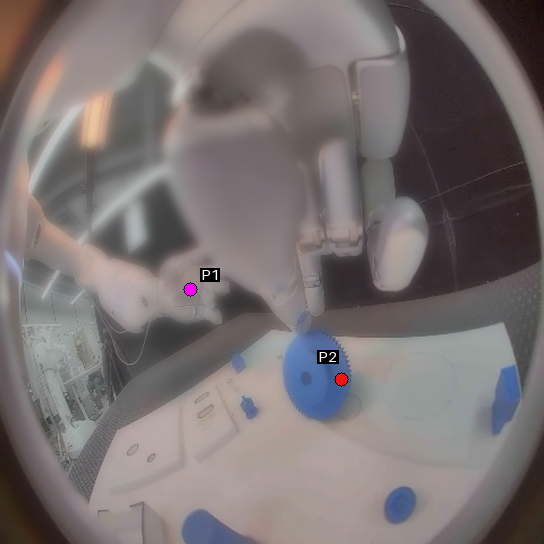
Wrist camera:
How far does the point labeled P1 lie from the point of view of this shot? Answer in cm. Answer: 25.6
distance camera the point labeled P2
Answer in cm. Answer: 9.6
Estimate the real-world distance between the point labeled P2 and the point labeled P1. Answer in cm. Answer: 26.4
